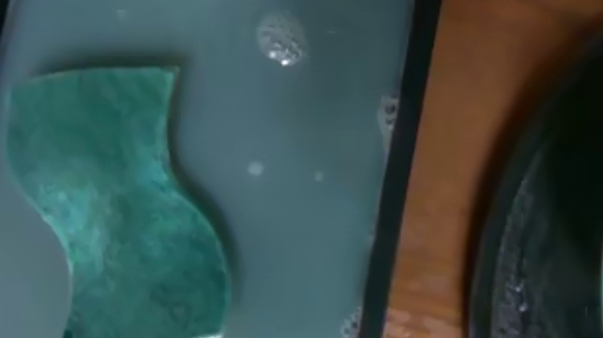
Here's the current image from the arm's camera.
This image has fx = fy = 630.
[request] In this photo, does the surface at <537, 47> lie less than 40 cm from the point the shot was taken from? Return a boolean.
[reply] True
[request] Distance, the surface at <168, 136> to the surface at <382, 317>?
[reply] 12.1 cm.
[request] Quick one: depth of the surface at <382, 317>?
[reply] 26.1 cm.
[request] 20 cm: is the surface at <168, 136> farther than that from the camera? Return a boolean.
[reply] True
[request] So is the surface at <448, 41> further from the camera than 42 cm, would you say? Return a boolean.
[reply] False
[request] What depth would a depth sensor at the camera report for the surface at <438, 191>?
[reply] 28.9 cm.
